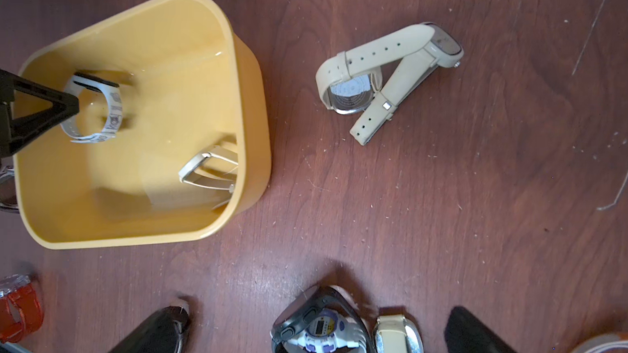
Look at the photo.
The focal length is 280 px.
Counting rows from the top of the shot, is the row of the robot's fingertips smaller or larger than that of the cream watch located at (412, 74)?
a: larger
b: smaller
a
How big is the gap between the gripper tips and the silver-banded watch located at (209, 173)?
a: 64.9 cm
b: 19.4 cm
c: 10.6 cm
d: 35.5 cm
b
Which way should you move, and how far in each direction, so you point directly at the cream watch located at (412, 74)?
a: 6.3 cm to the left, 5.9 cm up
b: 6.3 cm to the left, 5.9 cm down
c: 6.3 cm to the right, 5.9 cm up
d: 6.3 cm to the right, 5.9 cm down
c
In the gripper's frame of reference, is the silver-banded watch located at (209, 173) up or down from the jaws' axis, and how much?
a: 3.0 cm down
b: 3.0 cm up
a
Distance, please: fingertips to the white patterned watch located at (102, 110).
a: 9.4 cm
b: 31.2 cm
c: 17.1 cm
b
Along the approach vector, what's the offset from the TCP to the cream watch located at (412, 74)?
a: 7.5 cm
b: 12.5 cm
b
